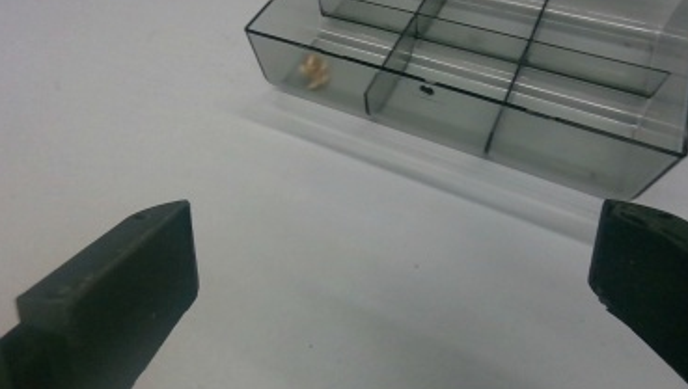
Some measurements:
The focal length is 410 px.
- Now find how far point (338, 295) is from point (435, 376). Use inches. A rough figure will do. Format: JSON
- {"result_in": 2}
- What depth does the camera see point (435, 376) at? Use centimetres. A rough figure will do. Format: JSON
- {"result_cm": 15}
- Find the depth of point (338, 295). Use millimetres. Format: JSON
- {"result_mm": 166}
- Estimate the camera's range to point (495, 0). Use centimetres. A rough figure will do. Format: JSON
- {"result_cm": 24}
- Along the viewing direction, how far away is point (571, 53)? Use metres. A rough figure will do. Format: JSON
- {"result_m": 0.20}
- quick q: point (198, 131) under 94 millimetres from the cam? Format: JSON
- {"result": false}
